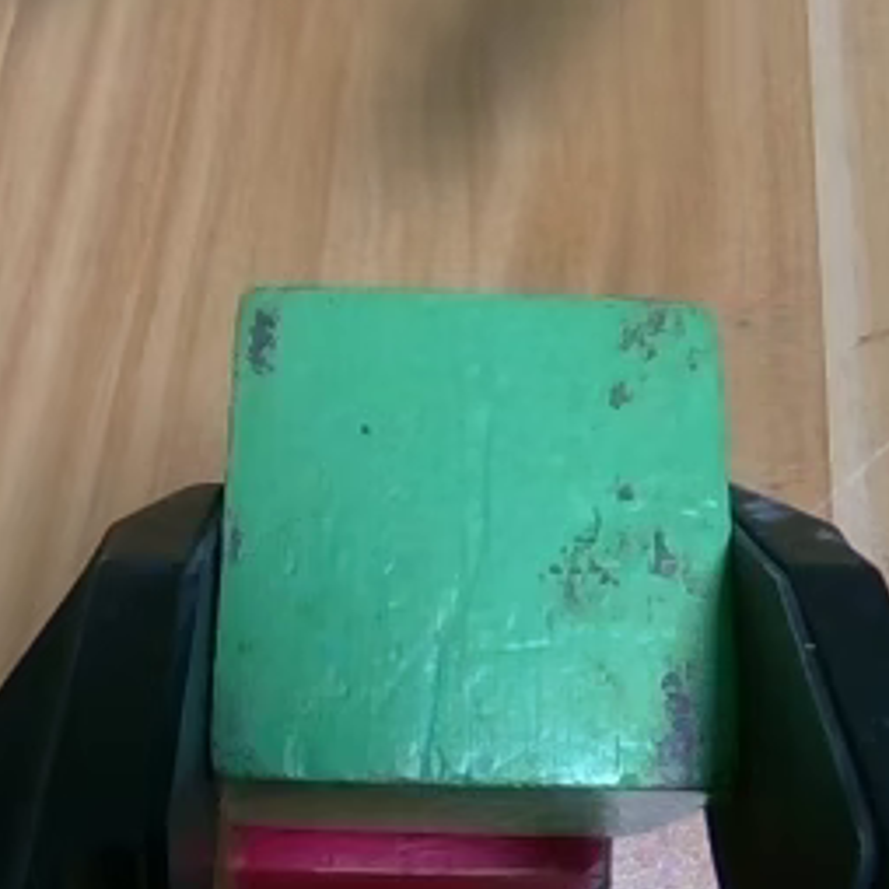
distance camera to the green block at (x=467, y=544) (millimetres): 107
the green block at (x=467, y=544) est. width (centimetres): 3.9
